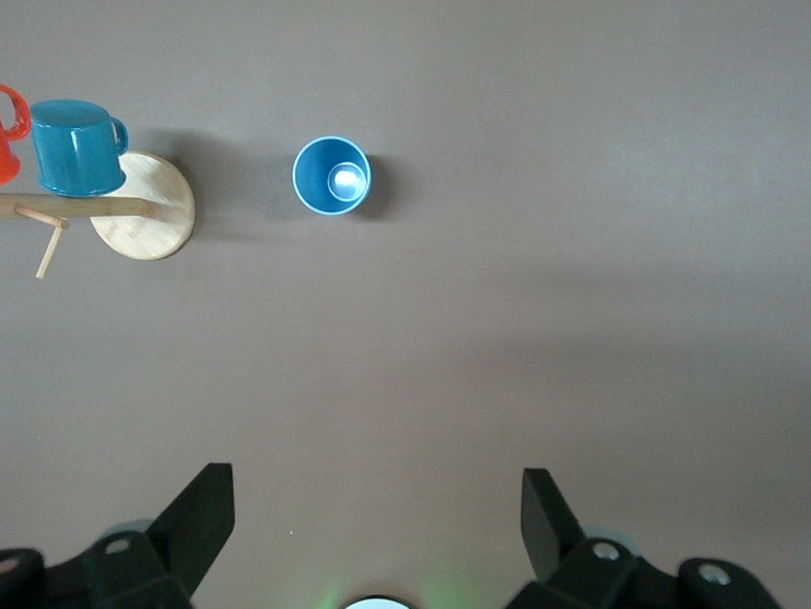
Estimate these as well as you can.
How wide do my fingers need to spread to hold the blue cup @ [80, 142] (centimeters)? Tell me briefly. Best guess: 9.2 centimeters.
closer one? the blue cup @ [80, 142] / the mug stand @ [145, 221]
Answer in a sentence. It's the blue cup.
